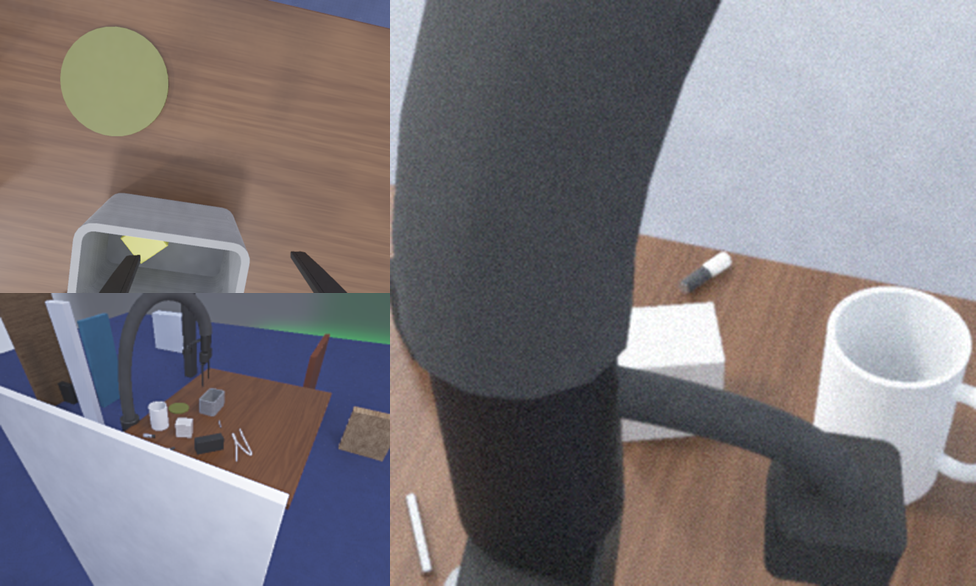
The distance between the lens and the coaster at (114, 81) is 24.3 centimeters.
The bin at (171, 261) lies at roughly 26.6 centimeters from the camera.
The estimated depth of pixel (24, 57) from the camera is 24.4 centimeters.
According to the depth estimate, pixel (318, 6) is 98.7 centimeters from the camera.
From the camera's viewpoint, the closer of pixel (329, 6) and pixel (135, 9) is pixel (135, 9).
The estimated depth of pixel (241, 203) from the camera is 26.2 centimeters.
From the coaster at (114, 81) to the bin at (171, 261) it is 19.4 centimeters.
